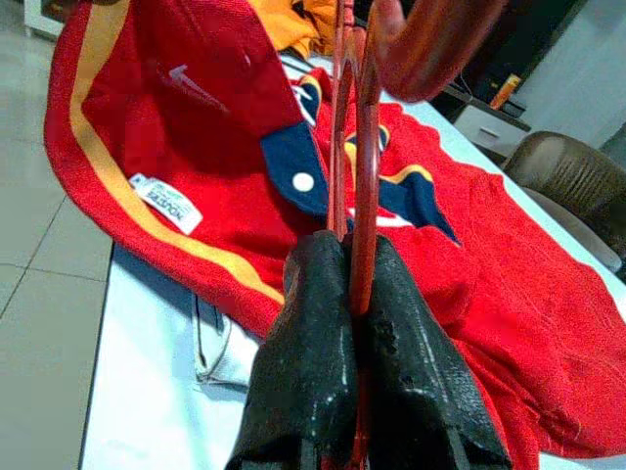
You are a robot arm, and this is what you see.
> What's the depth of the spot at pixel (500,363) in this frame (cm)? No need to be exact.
roughly 24 centimetres
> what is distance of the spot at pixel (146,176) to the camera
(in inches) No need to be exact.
roughly 10 inches
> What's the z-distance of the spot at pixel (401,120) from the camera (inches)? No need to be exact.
roughly 27 inches
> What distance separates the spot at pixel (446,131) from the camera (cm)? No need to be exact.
roughly 85 centimetres
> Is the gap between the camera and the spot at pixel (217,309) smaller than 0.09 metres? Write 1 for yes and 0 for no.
0
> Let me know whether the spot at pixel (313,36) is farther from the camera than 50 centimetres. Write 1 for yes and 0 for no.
1
